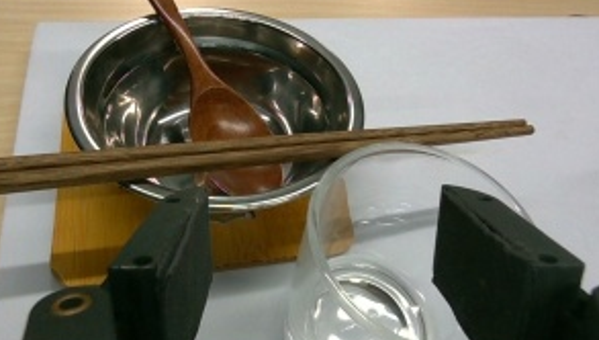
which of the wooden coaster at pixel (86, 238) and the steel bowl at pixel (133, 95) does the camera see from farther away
steel bowl
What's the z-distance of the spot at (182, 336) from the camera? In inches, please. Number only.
3.1
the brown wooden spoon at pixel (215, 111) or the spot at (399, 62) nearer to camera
brown wooden spoon at pixel (215, 111)
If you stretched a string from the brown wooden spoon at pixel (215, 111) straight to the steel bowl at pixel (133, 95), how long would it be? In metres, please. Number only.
0.044
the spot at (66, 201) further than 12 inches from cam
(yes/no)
No.
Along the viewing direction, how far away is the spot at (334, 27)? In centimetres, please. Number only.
34.9
